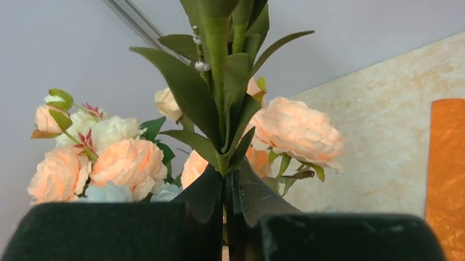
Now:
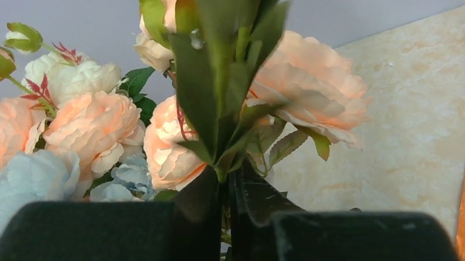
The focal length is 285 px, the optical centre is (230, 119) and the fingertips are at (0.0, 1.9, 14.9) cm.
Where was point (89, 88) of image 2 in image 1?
[121, 137]
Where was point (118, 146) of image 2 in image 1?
[150, 179]
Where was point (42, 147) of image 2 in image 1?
[90, 184]
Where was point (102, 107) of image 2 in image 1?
[135, 150]
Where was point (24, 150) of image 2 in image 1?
[75, 187]
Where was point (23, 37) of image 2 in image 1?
[60, 100]
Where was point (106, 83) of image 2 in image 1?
[132, 132]
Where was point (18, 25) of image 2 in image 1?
[56, 91]
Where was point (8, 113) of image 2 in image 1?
[64, 159]
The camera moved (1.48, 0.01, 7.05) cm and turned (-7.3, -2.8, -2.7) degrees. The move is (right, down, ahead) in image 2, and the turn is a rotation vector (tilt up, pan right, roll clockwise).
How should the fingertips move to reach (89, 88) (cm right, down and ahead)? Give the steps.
Match in image 1: (121, 137)
Lens distortion: small
Without the rotation = (121, 137) rotated by (7.3, 2.8, 2.7) degrees = (137, 96)
Parallax in x = 137 − 89 = 48 px
Pixels from centre = 137 − 230 = -93 px
Depth = (focal length × move right − pixels from centre × move ahead) / parallax = (285 × 1.48 − (-93) × 7.05) / 48 = (421.8 − (-655.65)) / 48 = 1077.45 / 48 = 22.4 cm
Right of the camera = (x − centre x) × depth / focal length = (89 − 230) × 22.4 / 285 = -11.1 cm
Down from the camera = (y − centre y) × depth / focal length = (88 − 119) × 22.4 / 285 = -2.4 cm
Offset = (right, down, depth) − fingertips = (-11.1, -2.4, 22.4) − (0.0, 1.9, 14.9) = (-11.1, -4.3, 7.5) cm
Is that point where the fingertips would close? no
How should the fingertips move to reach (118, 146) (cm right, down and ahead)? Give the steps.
Match in image 1: (150, 179)
Lens distortion: small
Without the rotation = (150, 179) rotated by (7.3, 2.8, 2.7) degrees = (164, 138)
Parallax in x = 164 − 118 = 46 px
Pixels from centre = 164 − 230 = -66 px
Depth = (focal length × move right − pixels from centre × move ahead) / parallax = (285 × 1.48 − (-66) × 7.05) / 46 = (421.8 − (-465.3)) / 46 = 887.1 / 46 = 19.3 cm
Right of the camera = (x − centre x) × depth / focal length = (118 − 230) × 19.3 / 285 = -7.6 cm
Down from the camera = (y − centre y) × depth / focal length = (146 − 119) × 19.3 / 285 = 1.8 cm
Offset = (right, down, depth) − fingertips = (-7.6, 1.8, 19.3) − (0.0, 1.9, 14.9) = (-7.6, -0.1, 4.4) cm
Is that point where the fingertips would close? no
